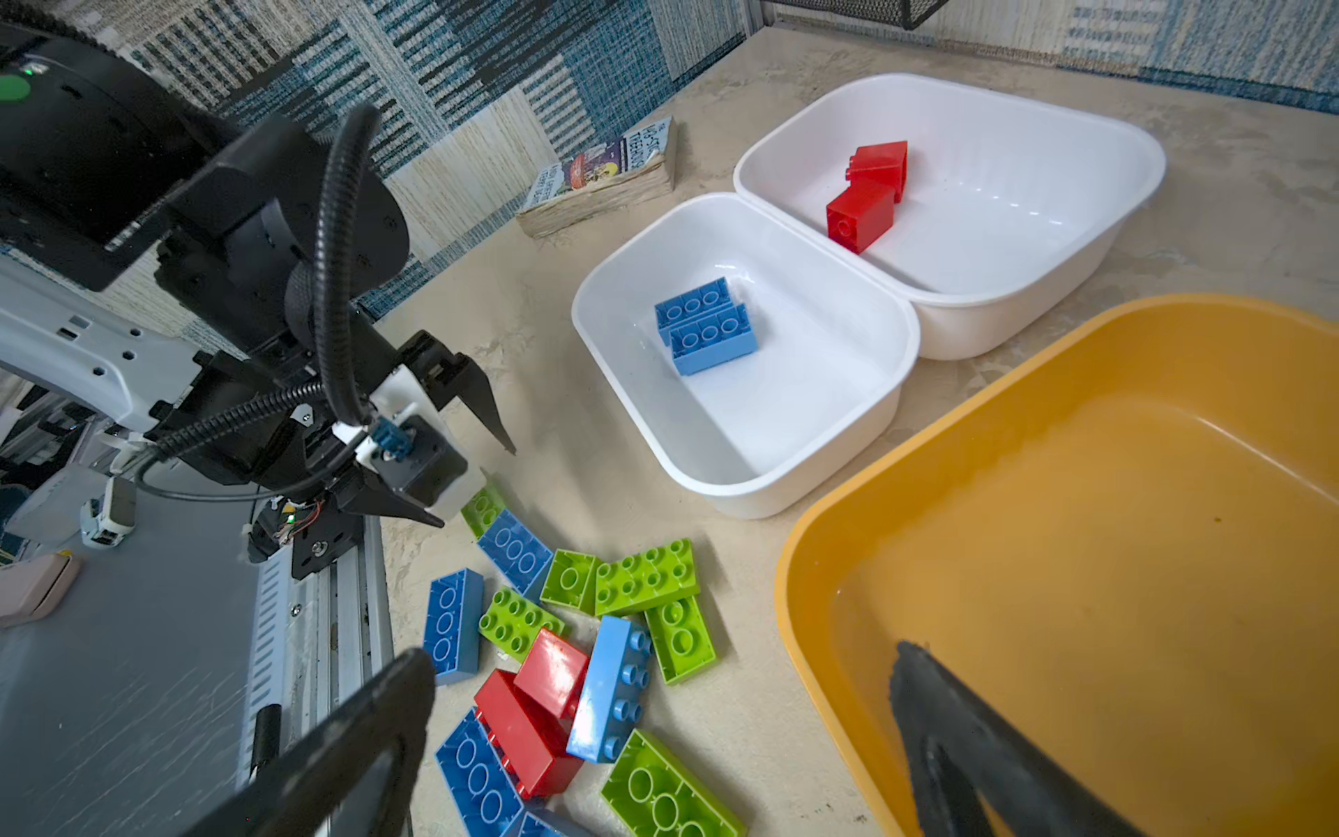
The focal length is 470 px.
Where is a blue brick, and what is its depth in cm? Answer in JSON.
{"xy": [621, 658], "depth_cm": 25.4}
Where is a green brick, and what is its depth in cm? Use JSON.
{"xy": [648, 579], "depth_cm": 27.6}
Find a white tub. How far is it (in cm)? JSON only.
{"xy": [1029, 178], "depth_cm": 32.5}
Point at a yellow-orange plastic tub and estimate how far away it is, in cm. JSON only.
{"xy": [1095, 538], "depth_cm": 22.6}
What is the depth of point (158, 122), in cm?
21.9
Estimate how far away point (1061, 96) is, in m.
0.39
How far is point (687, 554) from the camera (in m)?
0.28
